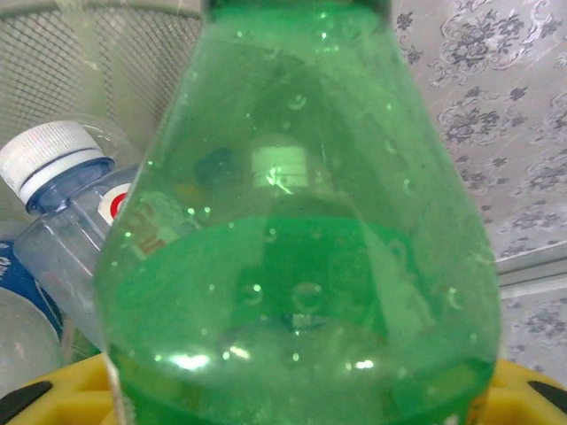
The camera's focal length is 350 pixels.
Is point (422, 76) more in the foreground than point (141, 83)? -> no
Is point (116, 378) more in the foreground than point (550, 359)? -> yes
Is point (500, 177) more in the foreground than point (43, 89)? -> no
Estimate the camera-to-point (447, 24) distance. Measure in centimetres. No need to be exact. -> Roughly 25 cm from the viewpoint.
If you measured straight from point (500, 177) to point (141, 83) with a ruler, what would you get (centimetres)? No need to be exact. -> About 36 cm.
